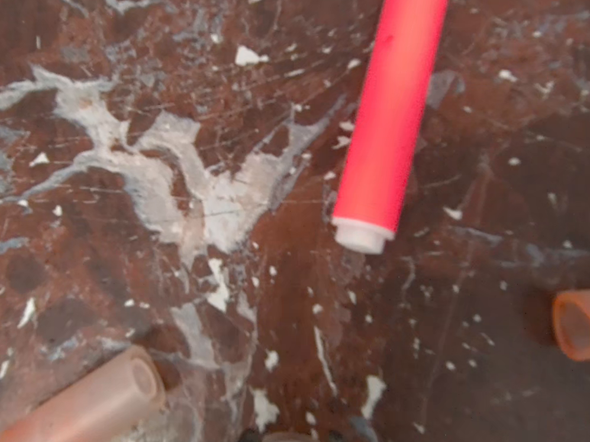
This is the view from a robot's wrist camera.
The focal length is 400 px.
For this image, determine the depth of the lone pen located at (400, 46). Answer: 3.8 in
the depth at the spot at (42, 244)? Answer: 4.1 in
Is the separation between the spot at (135, 201) and the camera under 2 in? True or false? Answer: False
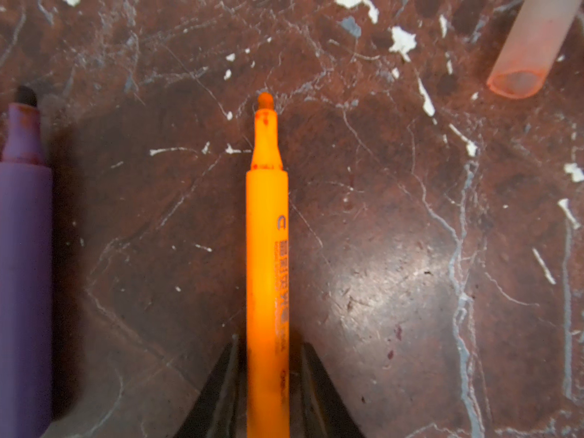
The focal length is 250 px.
For this image, determine the depth of the purple pen located at (21, 284). Answer: 3.1 in
the depth at the orange pen located at (266, 265)? Answer: 3.2 in
Is the separation between the spot at (62, 376) and the camera under 7 in? True or false? Answer: True
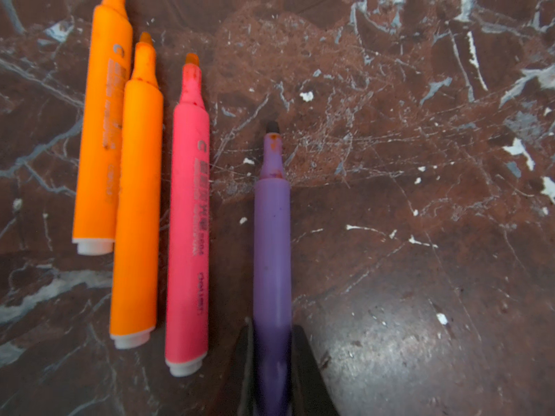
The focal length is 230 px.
For this image, determine the depth of the spot at (210, 383). Answer: 3.8 in
the depth at the pink pen located at (188, 234)? Answer: 3.5 in
Is the separation between the purple pen located at (271, 252) and the camera under 2 in? True or false? Answer: False
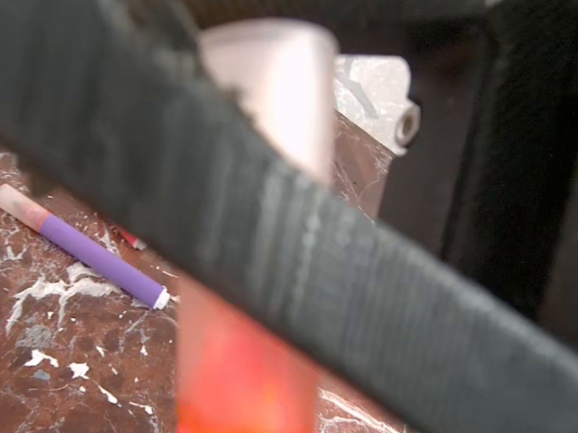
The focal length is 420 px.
For this image, determine the depth of the spot at (438, 126). Answer: 2.7 in
the depth at the spot at (83, 293)? Answer: 10.4 in
Is the separation between the spot at (119, 348) and the camera under 8 in? True or false? Answer: False
